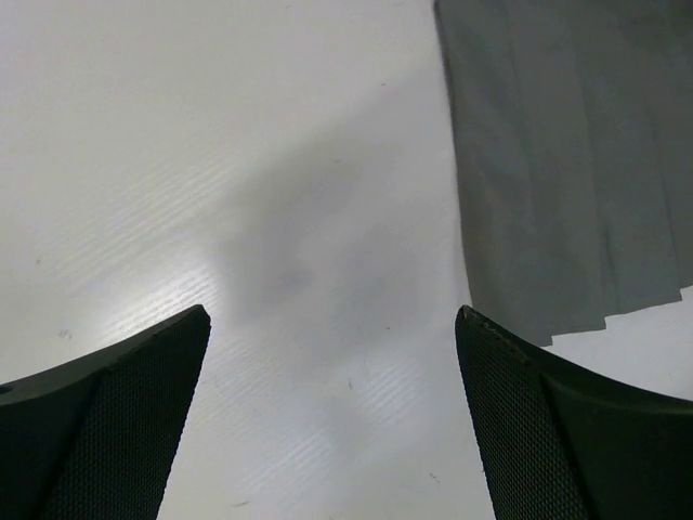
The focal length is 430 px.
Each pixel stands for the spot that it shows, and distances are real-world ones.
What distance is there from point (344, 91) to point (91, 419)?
0.27m

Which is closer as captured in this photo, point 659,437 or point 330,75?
point 659,437

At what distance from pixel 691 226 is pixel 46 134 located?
474 millimetres

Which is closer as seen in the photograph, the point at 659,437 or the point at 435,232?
the point at 659,437

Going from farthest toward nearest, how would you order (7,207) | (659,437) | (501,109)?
(501,109), (7,207), (659,437)

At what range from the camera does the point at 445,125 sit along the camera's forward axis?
1.021 feet

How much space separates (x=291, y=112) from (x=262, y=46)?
0.05m

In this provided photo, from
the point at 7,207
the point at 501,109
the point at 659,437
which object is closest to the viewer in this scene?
the point at 659,437

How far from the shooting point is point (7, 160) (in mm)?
263

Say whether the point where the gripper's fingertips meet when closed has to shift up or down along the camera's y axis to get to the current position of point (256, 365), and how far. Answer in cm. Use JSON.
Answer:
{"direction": "down", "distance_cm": 5.5}

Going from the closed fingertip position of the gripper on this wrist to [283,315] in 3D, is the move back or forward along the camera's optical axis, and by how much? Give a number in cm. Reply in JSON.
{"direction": "forward", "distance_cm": 15.1}

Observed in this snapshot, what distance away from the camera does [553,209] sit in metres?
0.32

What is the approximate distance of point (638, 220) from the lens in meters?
0.33

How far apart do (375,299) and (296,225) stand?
0.256ft

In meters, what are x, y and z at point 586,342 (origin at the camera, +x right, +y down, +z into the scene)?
(0.197, 0.065, 0.346)

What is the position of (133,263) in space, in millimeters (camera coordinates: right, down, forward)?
(-141, 0, 280)

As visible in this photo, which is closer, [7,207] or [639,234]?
[7,207]

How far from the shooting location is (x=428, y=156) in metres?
0.31

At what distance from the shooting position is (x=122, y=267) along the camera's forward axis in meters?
0.28

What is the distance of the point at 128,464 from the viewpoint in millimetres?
94

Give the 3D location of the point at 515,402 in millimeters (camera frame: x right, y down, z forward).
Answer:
(37, 31, 93)

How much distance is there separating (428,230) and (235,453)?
21.3cm

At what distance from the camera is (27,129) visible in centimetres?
26.4

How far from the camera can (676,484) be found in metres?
0.05

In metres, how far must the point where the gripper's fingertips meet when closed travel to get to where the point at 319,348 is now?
0.16

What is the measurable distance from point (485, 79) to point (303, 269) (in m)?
0.19

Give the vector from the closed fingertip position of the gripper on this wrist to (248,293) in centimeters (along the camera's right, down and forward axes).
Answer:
(-6.2, 0.3, 14.6)
